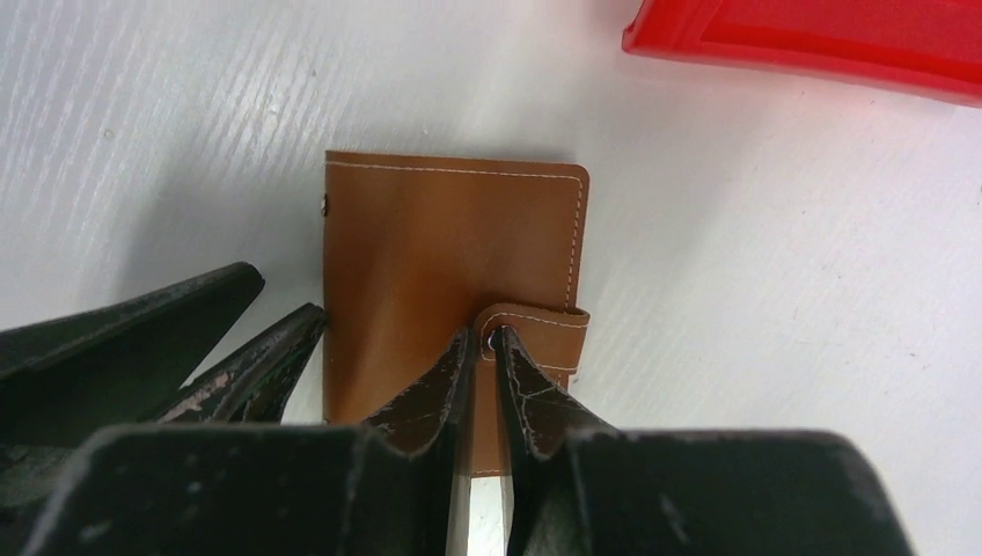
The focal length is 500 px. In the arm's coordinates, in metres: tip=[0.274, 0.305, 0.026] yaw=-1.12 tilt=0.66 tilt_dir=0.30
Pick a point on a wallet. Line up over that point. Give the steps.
Wallet: at (455, 231)
Where the gripper would land: (476, 315)
Error right in the image ≈ -0.007 m
Error up in the image ≈ 0.030 m
Image right, in the arm's axes = (cos(yaw), sin(yaw)) = (cos(-1.12), sin(-1.12)) = (0.436, -0.900)
Image up, in the arm's axes = (-sin(yaw), cos(yaw)) = (0.900, 0.436)
Move = error right · image right + error up · image up = -0.007 · (0.436, -0.900) + 0.030 · (0.900, 0.436) = (0.024, 0.019) m
New position = tip + move = (0.274, 0.305) + (0.024, 0.019) = (0.298, 0.324) m
Distance to move = √(0.024² + 0.019²) = 0.031 m
Lined up before the move (within 0.02 m)? 0.031 ≥ 0.02, so no
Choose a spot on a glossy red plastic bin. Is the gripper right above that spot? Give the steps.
Glossy red plastic bin: at (904, 43)
Where the gripper would land: (476, 315)
Error right in the image ≈ 0.104 m
Error up in the image ≈ 0.080 m
Image right, in the arm's axes = (cos(yaw), sin(yaw)) = (cos(-1.12), sin(-1.12)) = (0.436, -0.900)
Image up, in the arm's axes = (-sin(yaw), cos(yaw)) = (0.900, 0.436)
Move = error right · image right + error up · image up = 0.104 · (0.436, -0.900) + 0.080 · (0.900, 0.436) = (0.117, -0.059) m
New position = tip + move = (0.274, 0.305) + (0.117, -0.059) = (0.391, 0.246) m
Distance to move = √(0.117² + (-0.059)²) = 0.131 m
Lined up (within 0.02 m)? 0.131 ≥ 0.02, so no
